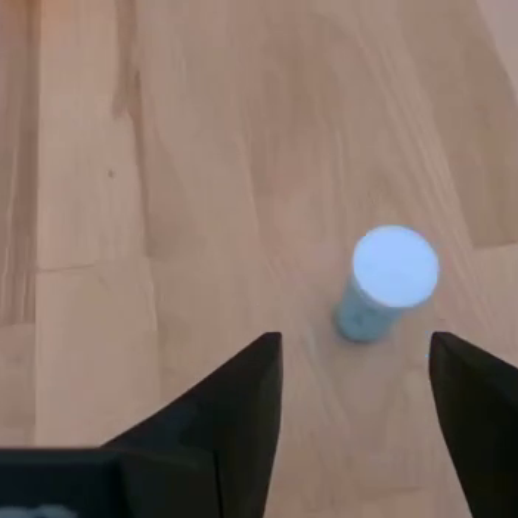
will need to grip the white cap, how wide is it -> 1.0 in
